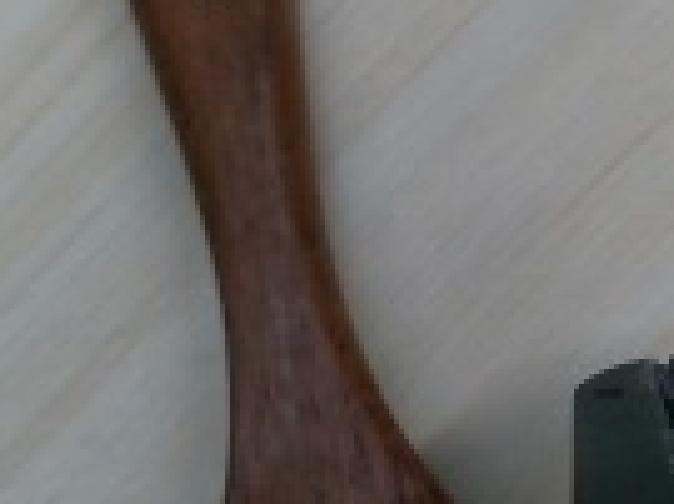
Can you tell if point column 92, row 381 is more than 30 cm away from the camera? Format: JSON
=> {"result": false}
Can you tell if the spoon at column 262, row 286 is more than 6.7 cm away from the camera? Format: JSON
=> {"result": true}
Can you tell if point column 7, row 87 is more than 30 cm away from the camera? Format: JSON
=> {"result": false}
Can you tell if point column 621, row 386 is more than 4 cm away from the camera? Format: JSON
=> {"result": true}
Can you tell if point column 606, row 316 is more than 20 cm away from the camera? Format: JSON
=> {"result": false}
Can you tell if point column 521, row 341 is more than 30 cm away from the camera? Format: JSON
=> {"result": false}
